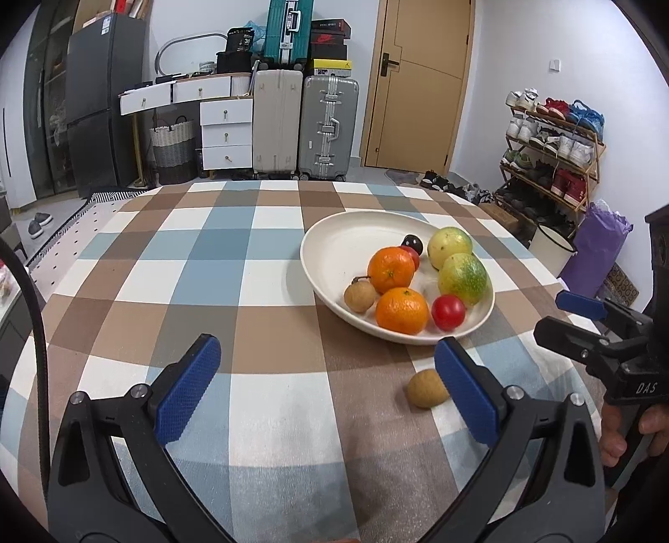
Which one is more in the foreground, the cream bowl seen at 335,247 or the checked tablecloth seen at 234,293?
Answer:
It's the checked tablecloth.
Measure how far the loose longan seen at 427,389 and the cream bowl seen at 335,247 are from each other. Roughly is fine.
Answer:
Around 214 millimeters.
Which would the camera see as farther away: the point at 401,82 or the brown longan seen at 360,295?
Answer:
I think the point at 401,82.
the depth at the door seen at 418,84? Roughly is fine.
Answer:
I'd say 2327 millimeters.
